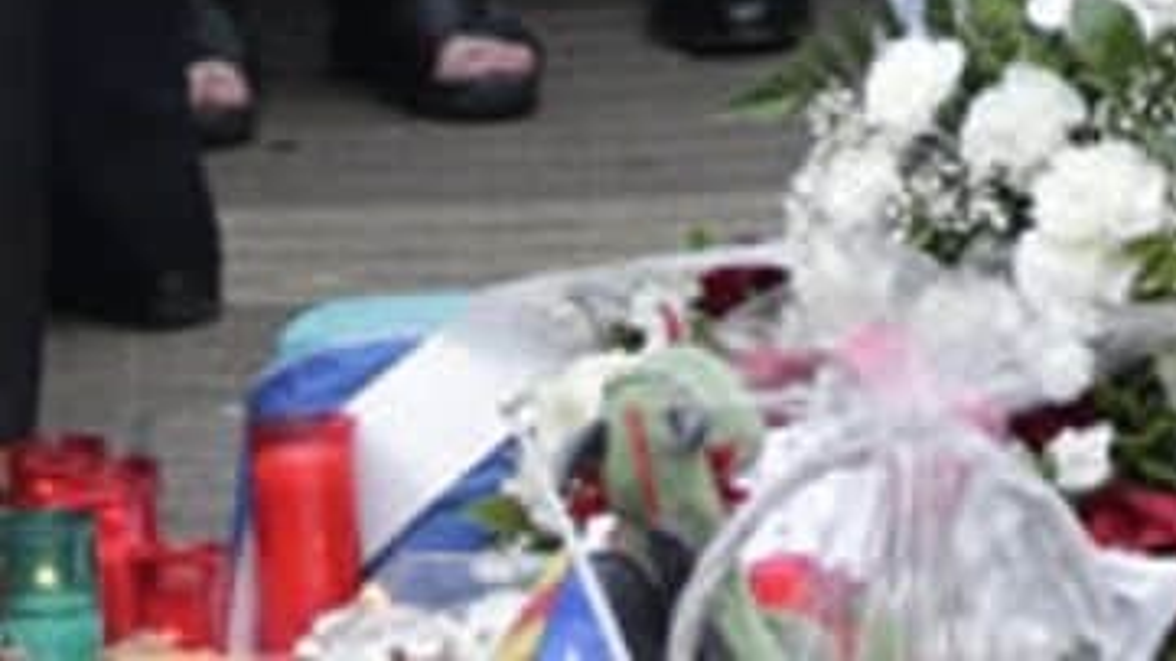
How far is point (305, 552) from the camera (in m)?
13.242
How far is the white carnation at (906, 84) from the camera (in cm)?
1297.7
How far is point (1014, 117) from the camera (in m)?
12.867
